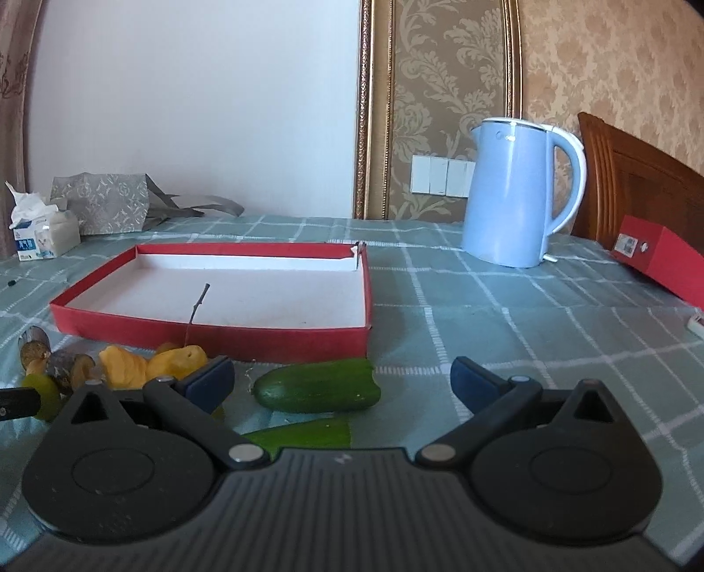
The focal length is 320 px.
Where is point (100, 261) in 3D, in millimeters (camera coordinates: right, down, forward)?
(-393, -28, 427)

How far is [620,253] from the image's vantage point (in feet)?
1.623

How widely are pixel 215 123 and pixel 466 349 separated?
819mm

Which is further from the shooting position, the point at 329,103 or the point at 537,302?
the point at 329,103

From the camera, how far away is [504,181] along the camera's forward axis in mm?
447

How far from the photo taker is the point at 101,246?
499 millimetres

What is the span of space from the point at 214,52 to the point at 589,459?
3.259 feet

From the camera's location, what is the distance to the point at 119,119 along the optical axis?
0.740 metres

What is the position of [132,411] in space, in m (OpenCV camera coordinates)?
(-0.059, 0.037, 0.073)

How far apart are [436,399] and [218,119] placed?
2.772ft

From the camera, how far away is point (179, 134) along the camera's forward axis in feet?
2.524

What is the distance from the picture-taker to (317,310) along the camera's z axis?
1.039 ft

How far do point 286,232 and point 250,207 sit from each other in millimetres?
322

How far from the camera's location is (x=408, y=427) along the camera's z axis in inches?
7.37

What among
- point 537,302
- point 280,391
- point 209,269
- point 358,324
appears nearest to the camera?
point 280,391

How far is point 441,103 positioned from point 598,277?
50.9 cm

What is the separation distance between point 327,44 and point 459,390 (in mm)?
859

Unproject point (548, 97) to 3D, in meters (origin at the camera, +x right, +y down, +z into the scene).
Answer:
(0.575, -0.504, 0.673)

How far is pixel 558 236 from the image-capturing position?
2.140 ft

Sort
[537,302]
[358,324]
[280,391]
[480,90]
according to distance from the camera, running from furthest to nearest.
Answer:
1. [480,90]
2. [537,302]
3. [358,324]
4. [280,391]

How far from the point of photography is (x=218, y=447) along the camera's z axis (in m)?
0.057

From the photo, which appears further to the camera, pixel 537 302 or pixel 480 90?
pixel 480 90

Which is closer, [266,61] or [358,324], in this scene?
[358,324]
